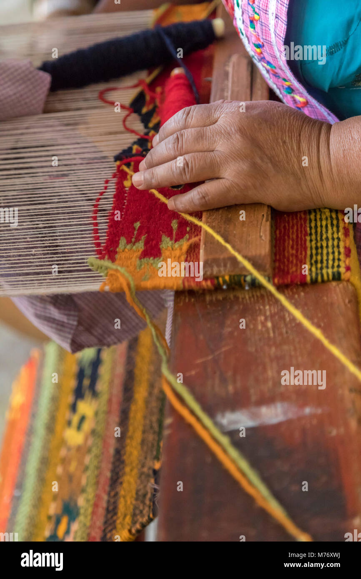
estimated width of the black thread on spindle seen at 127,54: 0.036 m
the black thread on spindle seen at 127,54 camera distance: 0.636 m
